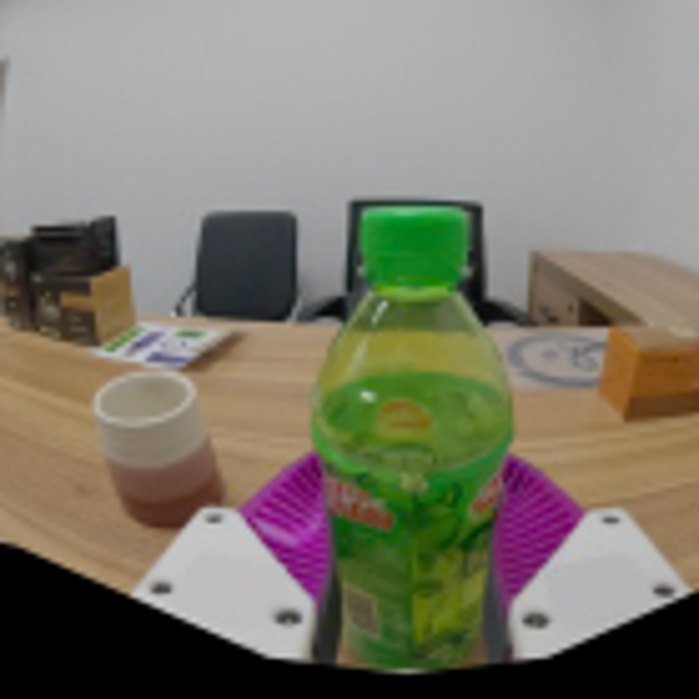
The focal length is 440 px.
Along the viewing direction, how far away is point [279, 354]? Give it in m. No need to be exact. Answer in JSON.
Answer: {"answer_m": 0.55}
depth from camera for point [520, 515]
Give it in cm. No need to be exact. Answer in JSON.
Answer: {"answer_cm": 10}
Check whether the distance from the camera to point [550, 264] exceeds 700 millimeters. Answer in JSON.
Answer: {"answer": true}
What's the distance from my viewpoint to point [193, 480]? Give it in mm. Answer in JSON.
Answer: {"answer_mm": 263}
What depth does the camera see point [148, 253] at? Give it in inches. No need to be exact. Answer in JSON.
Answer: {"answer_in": 67}
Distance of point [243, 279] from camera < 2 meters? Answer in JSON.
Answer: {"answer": true}
